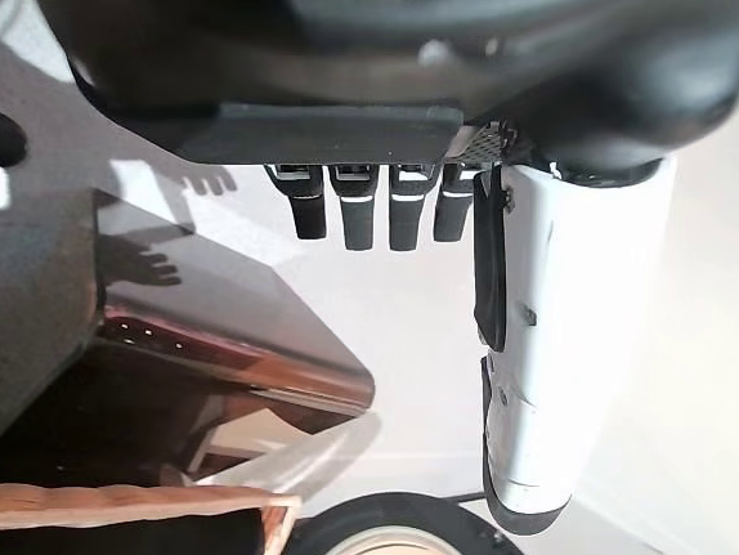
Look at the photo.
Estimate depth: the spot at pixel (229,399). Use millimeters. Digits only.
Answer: 349
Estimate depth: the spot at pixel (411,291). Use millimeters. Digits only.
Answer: 930
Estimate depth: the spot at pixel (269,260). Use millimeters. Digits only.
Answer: 725
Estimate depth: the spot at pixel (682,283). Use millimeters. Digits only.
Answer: 1172
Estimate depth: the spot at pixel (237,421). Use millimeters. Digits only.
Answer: 392
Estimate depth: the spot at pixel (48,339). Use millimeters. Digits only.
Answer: 566
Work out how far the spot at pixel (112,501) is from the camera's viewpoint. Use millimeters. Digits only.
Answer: 252
